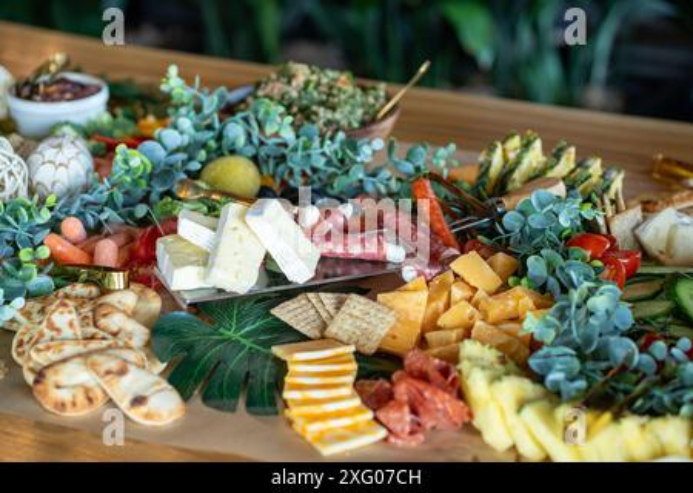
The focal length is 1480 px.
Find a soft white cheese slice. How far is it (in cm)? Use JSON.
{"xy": [234, 253], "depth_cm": 114.9}
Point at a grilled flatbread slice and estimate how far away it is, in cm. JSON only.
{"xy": [137, 390], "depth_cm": 104.4}
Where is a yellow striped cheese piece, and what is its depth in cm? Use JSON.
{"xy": [330, 421], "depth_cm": 103.1}
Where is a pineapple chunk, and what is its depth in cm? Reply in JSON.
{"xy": [479, 390], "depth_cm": 102.9}
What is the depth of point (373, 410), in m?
1.054
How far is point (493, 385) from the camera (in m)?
1.025
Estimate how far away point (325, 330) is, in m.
1.135
